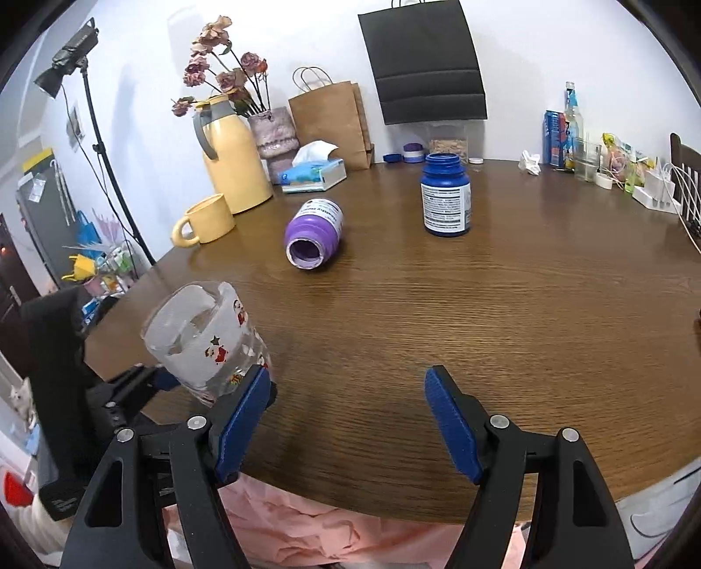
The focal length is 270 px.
Prompt: Suppose the blue bottle near (x=445, y=198) and the yellow mug were shifted, keeping their distances from the camera, so it looked straight through both. Which would be in front, the blue bottle near (x=445, y=198) or the yellow mug?
Response: the blue bottle

Prompt: In a horizontally flipped copy of this photo, which side would the blue bottle near (x=445, y=198) be on compared with the cup, left or right?
Response: left

Prompt: To drag a cursor across this photo from the yellow mug to the purple bottle near (x=314, y=239), which way would you move the mouse, left or right?
Response: right

Prompt: From the camera's view, would pushing the blue bottle near (x=445, y=198) on its left side make it slide toward the purple bottle near (x=314, y=239)?
Response: no

Prompt: Comparing closeness to the camera, which of these claims is accurate: the blue bottle near (x=445, y=198) is nearer or the yellow mug is nearer?
Response: the blue bottle is nearer

Prompt: To get the cup centred in the shot as soon as possible, should the camera turn left or right?
Response: left

